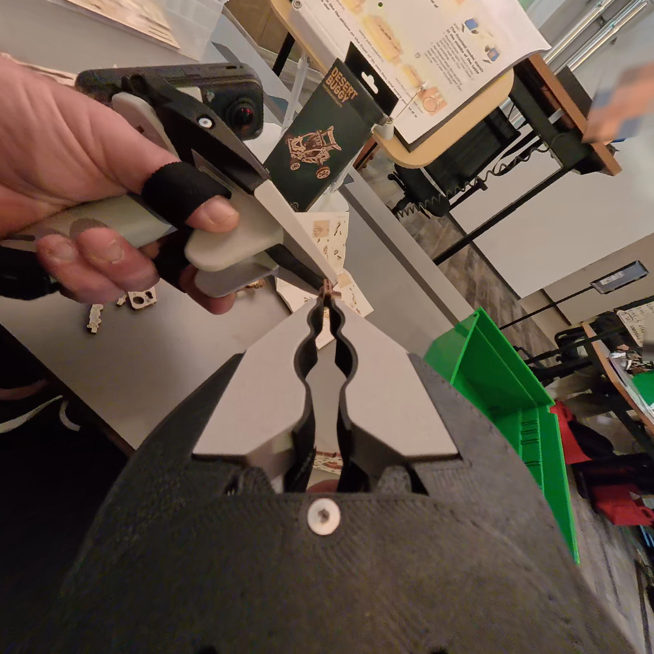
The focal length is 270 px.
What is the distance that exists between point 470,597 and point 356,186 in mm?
757

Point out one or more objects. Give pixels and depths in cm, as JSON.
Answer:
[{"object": "black model box", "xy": [318, 141], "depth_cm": 38.7}, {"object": "open instruction leaflet", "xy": [329, 240], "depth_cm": 40.1}]

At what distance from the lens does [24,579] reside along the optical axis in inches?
7.56

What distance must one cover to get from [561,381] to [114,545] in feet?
10.64

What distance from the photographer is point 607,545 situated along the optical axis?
7.283ft

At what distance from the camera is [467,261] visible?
373.6 centimetres

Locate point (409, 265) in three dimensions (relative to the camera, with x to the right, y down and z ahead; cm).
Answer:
(19.7, -14.6, 65.3)

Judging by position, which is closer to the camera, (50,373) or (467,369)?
(50,373)

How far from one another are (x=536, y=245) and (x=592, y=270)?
1.23 m

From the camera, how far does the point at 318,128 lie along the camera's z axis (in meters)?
0.38

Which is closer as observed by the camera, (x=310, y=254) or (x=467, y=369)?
(x=310, y=254)

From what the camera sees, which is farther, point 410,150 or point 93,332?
point 410,150

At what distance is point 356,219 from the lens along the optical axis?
23.15 inches

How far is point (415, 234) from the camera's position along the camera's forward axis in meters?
2.93

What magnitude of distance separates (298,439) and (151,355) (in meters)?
0.20

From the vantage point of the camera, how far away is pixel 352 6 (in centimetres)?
38.8

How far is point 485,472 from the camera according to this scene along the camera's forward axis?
60mm

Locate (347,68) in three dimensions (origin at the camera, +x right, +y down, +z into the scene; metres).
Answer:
(0.027, -0.327, 0.348)
